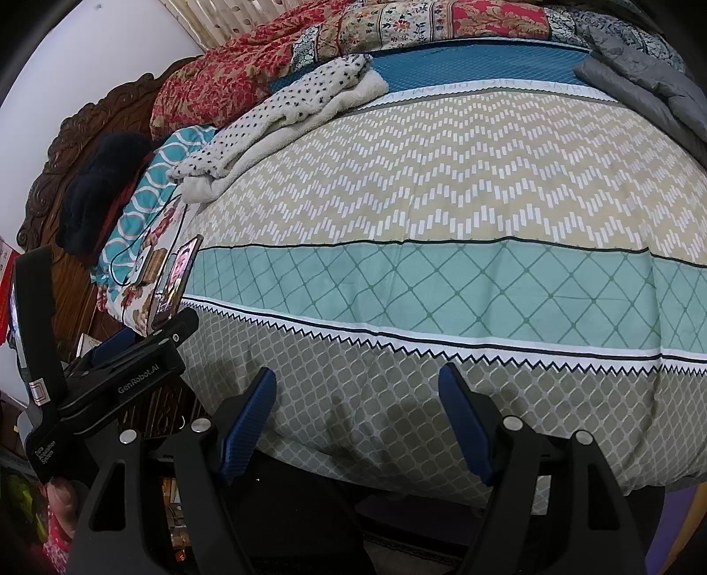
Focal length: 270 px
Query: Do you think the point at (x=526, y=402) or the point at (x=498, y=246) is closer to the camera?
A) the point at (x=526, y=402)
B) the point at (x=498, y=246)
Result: A)
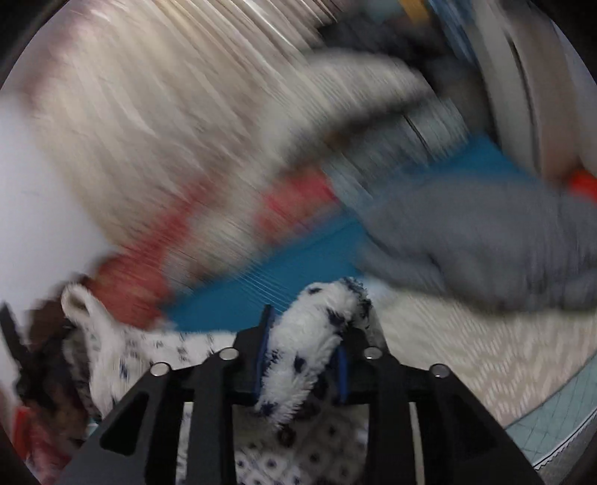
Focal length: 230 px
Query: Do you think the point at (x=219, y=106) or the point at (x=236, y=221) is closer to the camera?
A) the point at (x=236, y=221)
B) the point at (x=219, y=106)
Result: A)
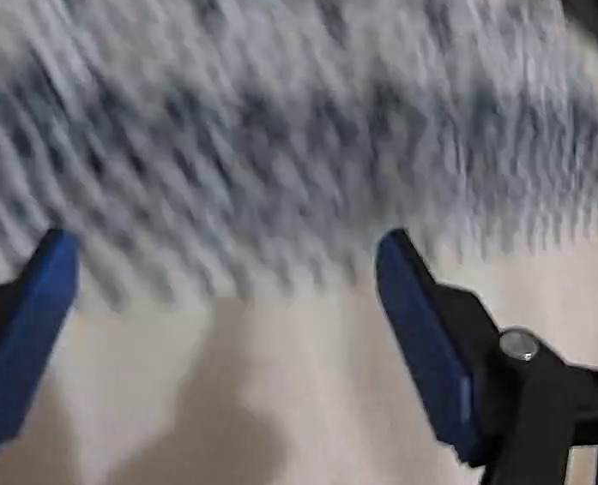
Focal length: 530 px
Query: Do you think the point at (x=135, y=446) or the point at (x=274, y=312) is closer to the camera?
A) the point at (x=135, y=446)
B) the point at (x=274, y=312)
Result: A)
